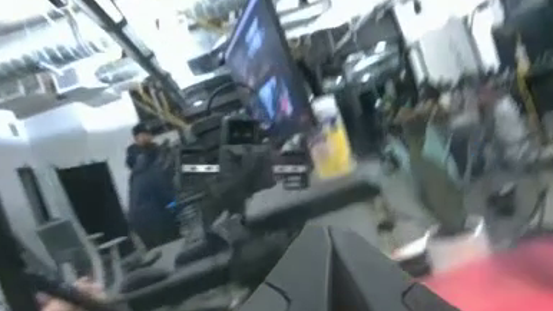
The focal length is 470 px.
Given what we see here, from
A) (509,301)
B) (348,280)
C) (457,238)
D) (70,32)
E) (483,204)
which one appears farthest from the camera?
(70,32)

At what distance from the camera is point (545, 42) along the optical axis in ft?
15.411

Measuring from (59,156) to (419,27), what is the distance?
4.128 meters

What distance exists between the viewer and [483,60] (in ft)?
16.120

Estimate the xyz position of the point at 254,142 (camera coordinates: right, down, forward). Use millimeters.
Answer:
(-32, -18, 680)

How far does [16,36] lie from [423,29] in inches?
165.34

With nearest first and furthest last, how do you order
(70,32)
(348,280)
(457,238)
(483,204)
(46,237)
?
(348,280) < (457,238) < (483,204) < (46,237) < (70,32)

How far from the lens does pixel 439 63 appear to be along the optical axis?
200.68 inches

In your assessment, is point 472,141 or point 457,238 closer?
point 457,238

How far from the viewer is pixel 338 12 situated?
533.8 centimetres

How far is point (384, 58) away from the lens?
5.277 m

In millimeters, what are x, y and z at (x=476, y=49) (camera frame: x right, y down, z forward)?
(2137, -1131, 4930)

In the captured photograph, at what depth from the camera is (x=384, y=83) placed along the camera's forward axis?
208.75 inches

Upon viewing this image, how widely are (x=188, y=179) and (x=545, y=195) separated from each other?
2940 millimetres

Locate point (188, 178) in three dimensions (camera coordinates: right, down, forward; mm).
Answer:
(-118, 31, 626)

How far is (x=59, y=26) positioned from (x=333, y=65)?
9.593 feet

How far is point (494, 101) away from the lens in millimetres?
4908

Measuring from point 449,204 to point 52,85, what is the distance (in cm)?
510.6

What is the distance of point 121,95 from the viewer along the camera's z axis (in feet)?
16.899

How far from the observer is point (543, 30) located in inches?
184.92

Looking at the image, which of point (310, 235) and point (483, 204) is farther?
point (483, 204)

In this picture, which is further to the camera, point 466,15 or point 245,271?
point 466,15

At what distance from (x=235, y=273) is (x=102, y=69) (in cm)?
490.0
